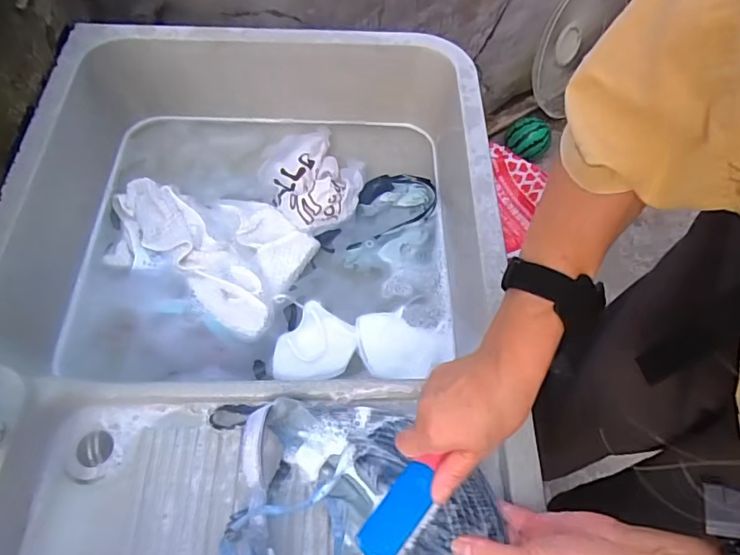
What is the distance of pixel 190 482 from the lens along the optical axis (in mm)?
489

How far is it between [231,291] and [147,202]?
7.95 inches

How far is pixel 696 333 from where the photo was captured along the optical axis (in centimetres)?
45.6

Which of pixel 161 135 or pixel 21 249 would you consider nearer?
pixel 21 249

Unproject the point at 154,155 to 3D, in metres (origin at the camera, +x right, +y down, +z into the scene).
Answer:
(-0.346, -0.196, 0.833)

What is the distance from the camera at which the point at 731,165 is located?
11.08 inches

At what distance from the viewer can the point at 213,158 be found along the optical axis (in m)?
0.845

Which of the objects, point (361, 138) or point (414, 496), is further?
point (361, 138)

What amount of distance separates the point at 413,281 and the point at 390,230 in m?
0.093

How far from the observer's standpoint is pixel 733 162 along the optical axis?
0.280 m

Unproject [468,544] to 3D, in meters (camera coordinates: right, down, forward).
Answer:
(0.075, 0.202, 0.394)

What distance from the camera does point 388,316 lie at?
686 mm

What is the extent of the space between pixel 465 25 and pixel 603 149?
4.361ft

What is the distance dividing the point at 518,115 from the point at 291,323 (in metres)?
1.523

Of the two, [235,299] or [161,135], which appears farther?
[161,135]

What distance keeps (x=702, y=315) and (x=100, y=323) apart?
0.662 meters

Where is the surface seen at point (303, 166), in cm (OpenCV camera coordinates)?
(-10.2, -16.9, 79.2)

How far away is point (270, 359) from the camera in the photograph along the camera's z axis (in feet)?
2.136

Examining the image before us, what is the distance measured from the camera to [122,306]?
67.4 centimetres

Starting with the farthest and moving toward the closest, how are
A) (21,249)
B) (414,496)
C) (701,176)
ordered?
(21,249)
(414,496)
(701,176)

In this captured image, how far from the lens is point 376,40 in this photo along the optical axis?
2.483ft

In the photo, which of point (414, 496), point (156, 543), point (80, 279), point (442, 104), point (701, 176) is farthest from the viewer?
point (442, 104)

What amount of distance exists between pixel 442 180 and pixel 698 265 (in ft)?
1.369
